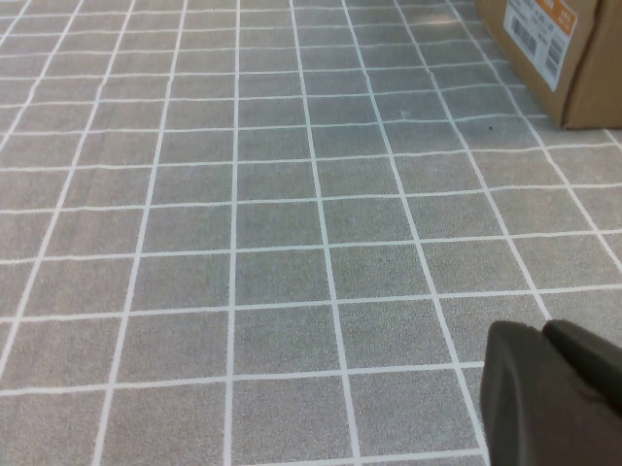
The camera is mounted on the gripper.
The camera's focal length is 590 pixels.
Question: The point at (491, 366): less than 20 cm from camera?
Answer: yes

Question: Can you see the label?
Answer: yes

Question: camera to the point at (342, 186) distance pls
Use centimetres.
Answer: 34.2 cm

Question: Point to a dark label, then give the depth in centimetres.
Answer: not visible

